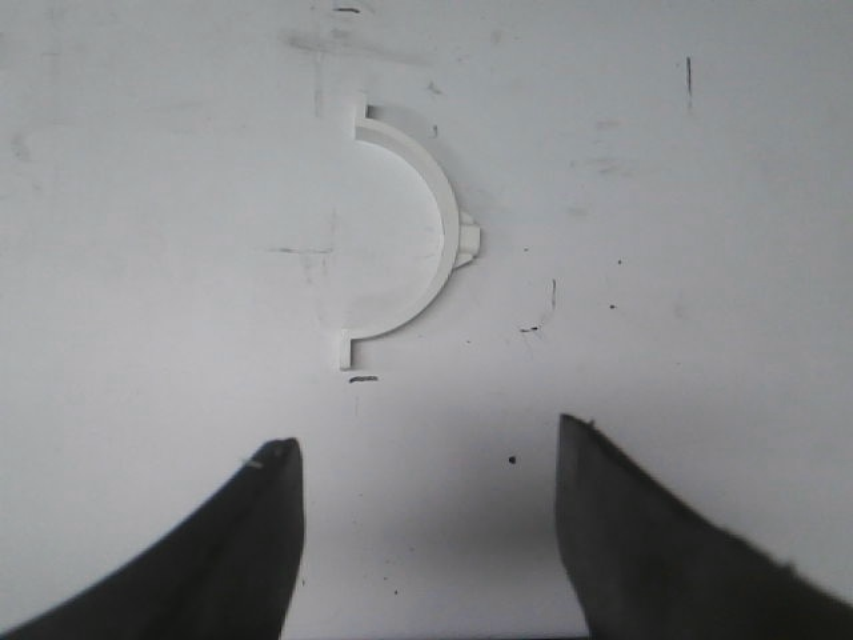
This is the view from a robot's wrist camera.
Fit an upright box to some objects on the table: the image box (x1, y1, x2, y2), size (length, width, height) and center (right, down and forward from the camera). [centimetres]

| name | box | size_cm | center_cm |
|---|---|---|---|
| white plastic semicircular bracket | [340, 95, 480, 371] | [14.6, 7.3, 1.8] | [-0.8, -4.5, 36.0] |

